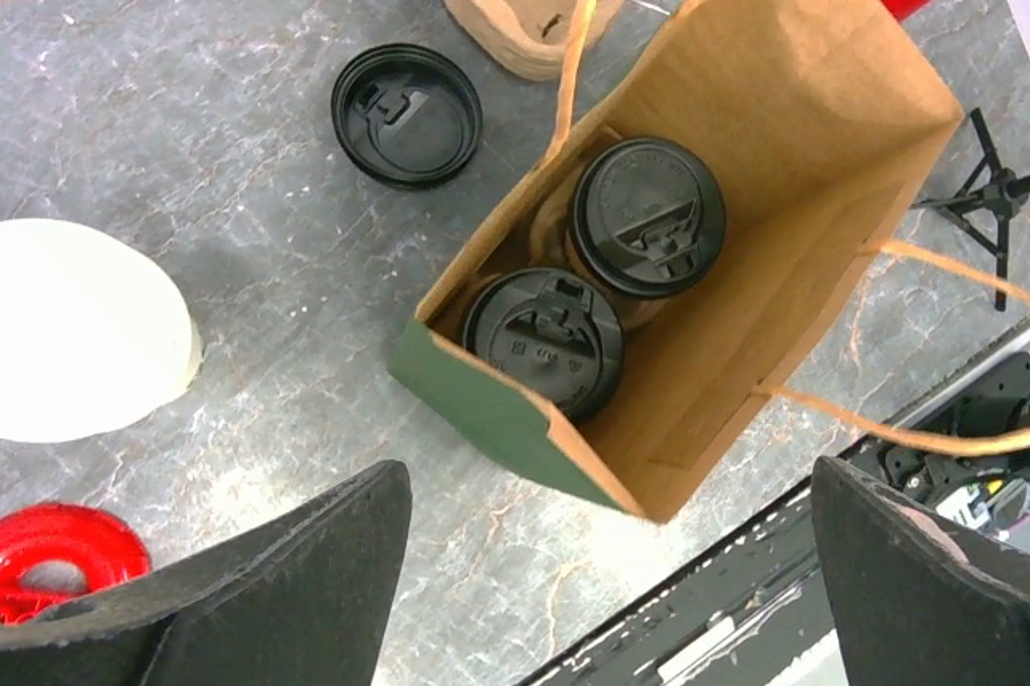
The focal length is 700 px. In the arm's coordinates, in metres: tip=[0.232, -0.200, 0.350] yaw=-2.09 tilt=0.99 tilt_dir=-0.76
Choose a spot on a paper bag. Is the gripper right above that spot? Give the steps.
Paper bag: pixel (792, 89)
Where the gripper would land: (440, 449)
Error right in the picture ≈ 0.133 m
Error up in the picture ≈ 0.168 m
Picture right, in the arm's axes = (cos(yaw), sin(yaw)) = (cos(-2.09), sin(-2.09)) = (-0.496, -0.868)
Picture up, in the arm's axes = (-sin(yaw), cos(yaw)) = (0.868, -0.496)
Move = error right · picture right + error up · picture up = 0.133 · (-0.496, -0.868) + 0.168 · (0.868, -0.496) = (0.080, -0.199) m
New position = tip + move = (0.232, -0.200) + (0.080, -0.199) = (0.312, -0.399) m
Length of the move = √(0.080² + (-0.199)²) = 0.214 m
Lined up (within 0.02 m)? 0.214 ≥ 0.02, so no
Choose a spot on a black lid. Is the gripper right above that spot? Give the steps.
Black lid: pixel (404, 97)
Where the gripper would land: (440, 449)
Error right in the picture ≈ -0.029 m
Error up in the picture ≈ 0.230 m
Picture right, in the arm's axes = (cos(yaw), sin(yaw)) = (cos(-2.09), sin(-2.09)) = (-0.496, -0.868)
Picture up, in the arm's axes = (-sin(yaw), cos(yaw)) = (0.868, -0.496)
Move = error right · picture right + error up · picture up = -0.029 · (-0.496, -0.868) + 0.230 · (0.868, -0.496) = (0.214, -0.089) m
New position = tip + move = (0.232, -0.200) + (0.214, -0.089) = (0.446, -0.289) m
Length of the move = √(0.214² + (-0.089)²) = 0.232 m
Lined up (within 0.02 m)? 0.232 ≥ 0.02, so no
